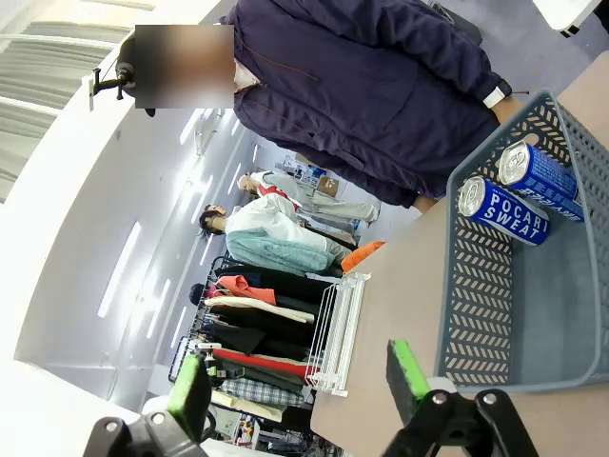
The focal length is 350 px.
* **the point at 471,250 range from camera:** 18.1 in.
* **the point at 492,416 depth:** 3.3 in.
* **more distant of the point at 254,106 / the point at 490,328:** The point at 254,106.
